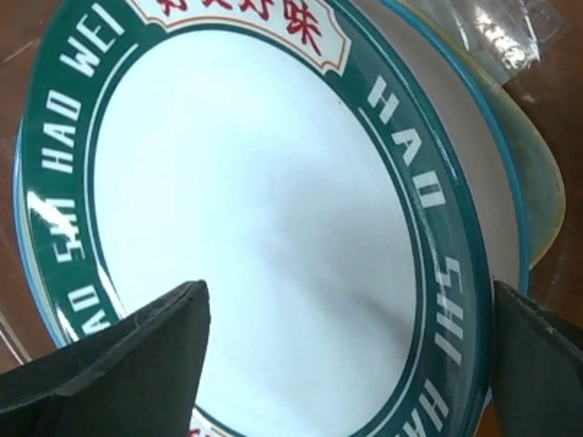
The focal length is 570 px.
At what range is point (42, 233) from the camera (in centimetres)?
24.4

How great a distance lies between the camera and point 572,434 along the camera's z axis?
84 millimetres

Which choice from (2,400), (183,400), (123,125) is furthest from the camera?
(123,125)

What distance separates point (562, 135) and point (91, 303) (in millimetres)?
204

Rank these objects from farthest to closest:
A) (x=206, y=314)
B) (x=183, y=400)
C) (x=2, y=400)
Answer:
(x=206, y=314) → (x=183, y=400) → (x=2, y=400)

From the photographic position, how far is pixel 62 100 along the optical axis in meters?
0.221

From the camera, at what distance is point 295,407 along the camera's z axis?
205 mm

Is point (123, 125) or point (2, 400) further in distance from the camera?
point (123, 125)

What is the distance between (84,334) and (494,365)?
17.9 cm

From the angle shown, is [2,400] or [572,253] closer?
[2,400]

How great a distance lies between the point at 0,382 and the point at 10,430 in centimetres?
2.2

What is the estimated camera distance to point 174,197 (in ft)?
0.701

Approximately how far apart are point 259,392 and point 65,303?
94 mm

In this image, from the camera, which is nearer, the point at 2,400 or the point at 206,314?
the point at 2,400

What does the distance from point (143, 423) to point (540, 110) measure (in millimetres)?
184

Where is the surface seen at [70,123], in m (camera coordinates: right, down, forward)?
(-0.084, -0.036, 0.225)

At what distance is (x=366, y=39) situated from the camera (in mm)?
141

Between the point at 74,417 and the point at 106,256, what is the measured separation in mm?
168

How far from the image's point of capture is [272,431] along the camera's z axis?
21.4cm

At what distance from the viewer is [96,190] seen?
23.4 cm

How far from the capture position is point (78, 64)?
20.9cm

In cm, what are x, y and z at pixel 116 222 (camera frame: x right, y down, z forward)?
(-6.9, 0.2, 23.4)

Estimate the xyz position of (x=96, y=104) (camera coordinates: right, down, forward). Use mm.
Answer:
(-71, -42, 217)
